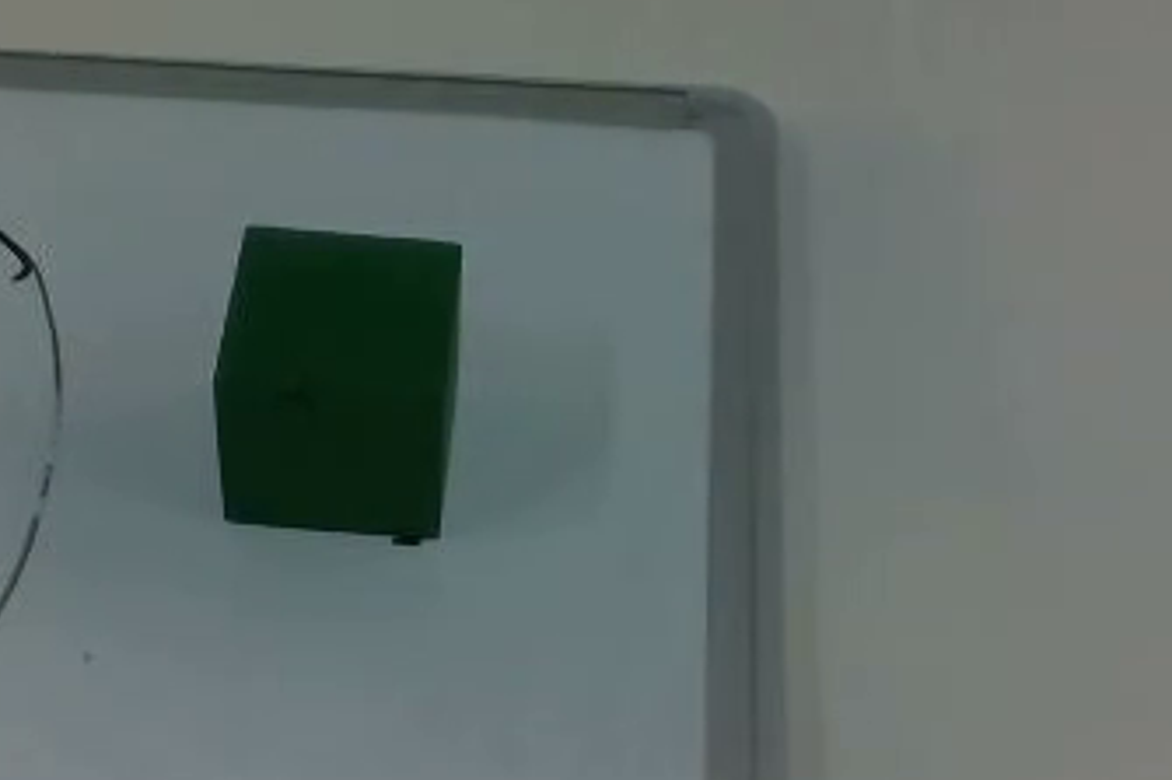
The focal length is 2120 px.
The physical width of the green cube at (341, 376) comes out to two inches.
